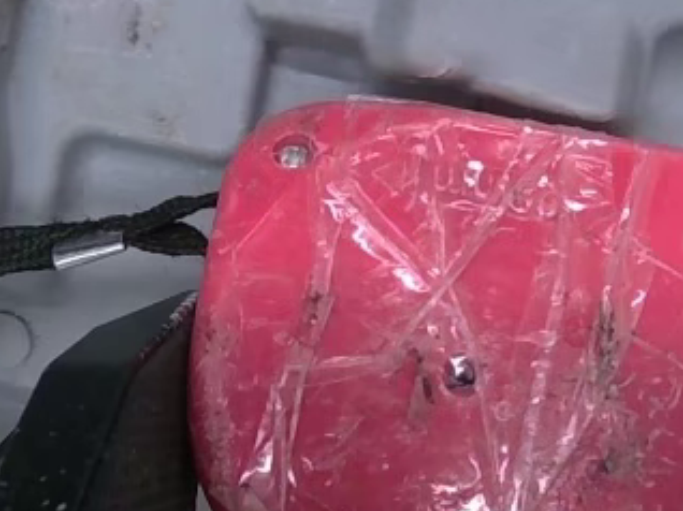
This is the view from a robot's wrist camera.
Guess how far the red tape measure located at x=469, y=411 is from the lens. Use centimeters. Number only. 8.3
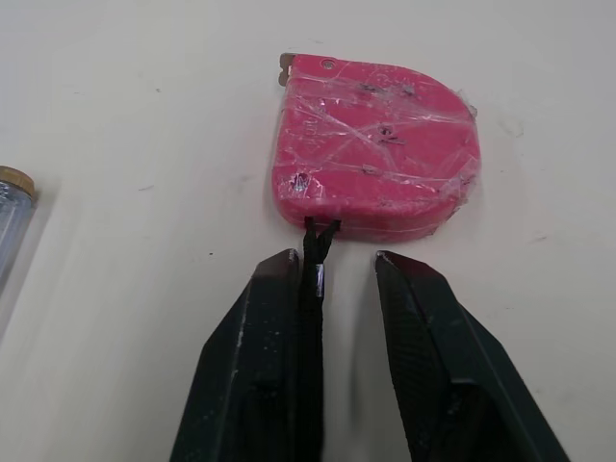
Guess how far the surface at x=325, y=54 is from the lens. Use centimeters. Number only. 14.2
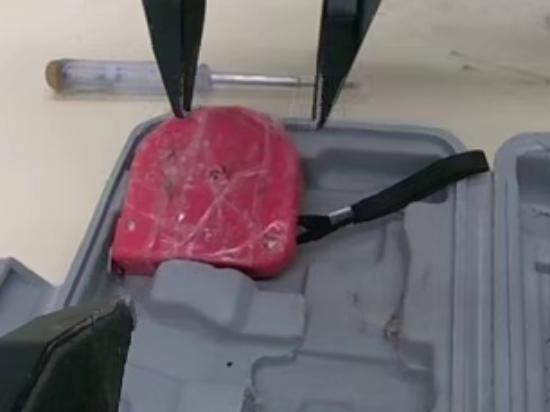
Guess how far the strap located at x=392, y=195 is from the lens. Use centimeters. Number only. 22.9
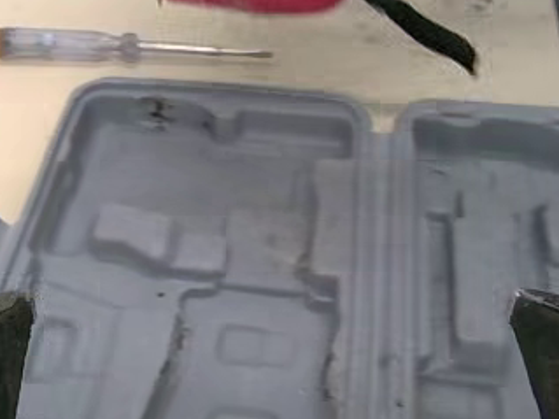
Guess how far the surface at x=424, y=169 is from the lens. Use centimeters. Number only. 25.5
